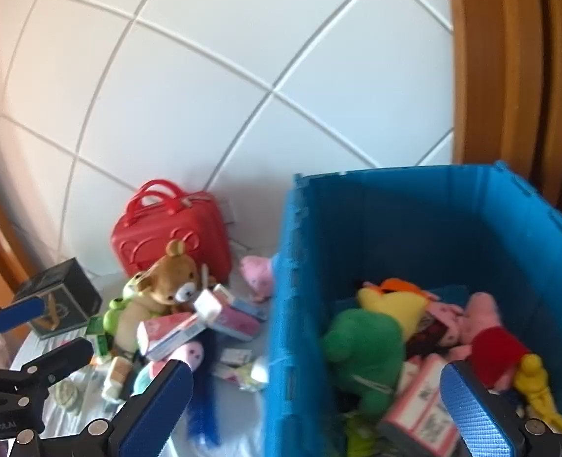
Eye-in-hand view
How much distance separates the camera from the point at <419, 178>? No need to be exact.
It's about 0.50 m away.

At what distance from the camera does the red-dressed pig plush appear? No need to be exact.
0.35 m or so.

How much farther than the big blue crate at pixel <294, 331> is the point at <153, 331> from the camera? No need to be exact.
The point at <153, 331> sits 0.29 m further back.

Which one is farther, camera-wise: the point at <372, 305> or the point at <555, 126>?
The point at <555, 126> lies farther out.

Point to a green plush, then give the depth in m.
<362, 346>, 0.33 m

